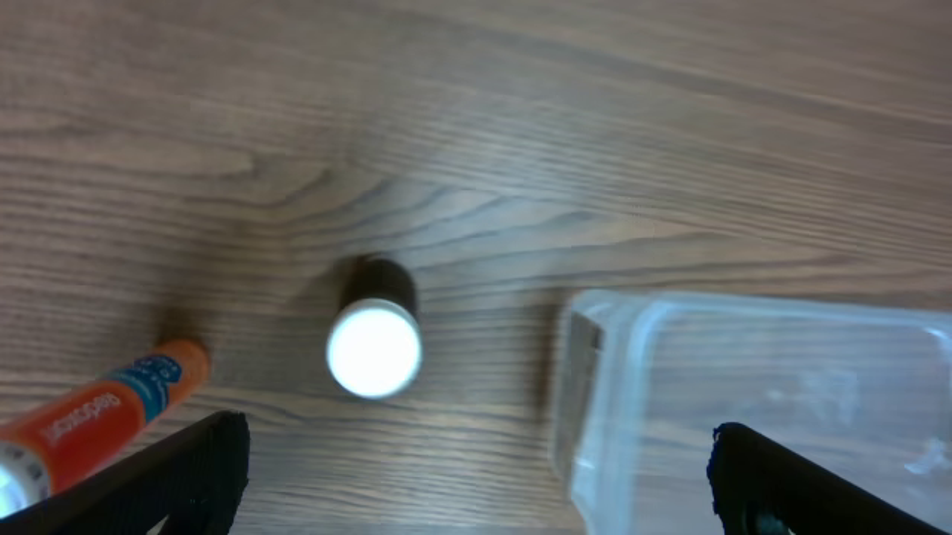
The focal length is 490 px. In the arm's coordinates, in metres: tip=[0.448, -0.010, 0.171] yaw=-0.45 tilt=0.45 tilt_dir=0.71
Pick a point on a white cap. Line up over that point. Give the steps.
White cap: at (375, 347)
Going straight down, the gripper lands at: (415, 316)
Gap right in the image ≈ -0.020 m
Gap up in the image ≈ 0.007 m (as if seen from straight overhead; perspective puts the point's pixel below the landing spot)
Image right, in the arm's axes = (cos(yaw), sin(yaw)) = (cos(-0.45), sin(-0.45)) = (0.900, -0.435)
Image up, in the arm's axes = (-sin(yaw), cos(yaw)) = (0.435, 0.900)
Move = gap right × image right + gap up × image up = -0.020 × (0.900, -0.435) + 0.007 × (0.435, 0.900) = (-0.015, 0.015) m
Goal = tip + move = (0.448, -0.010) + (-0.015, 0.015) = (0.433, 0.005) m
Length of the move = √((-0.015)² + 0.015²) = 0.021 m
Lined up already (within 0.02 m)? 0.021 ≥ 0.02, so no
